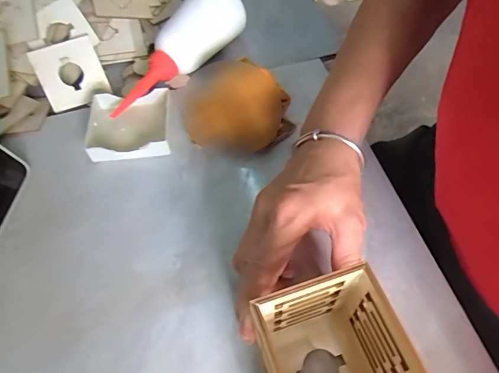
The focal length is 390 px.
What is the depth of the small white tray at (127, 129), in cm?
37.8
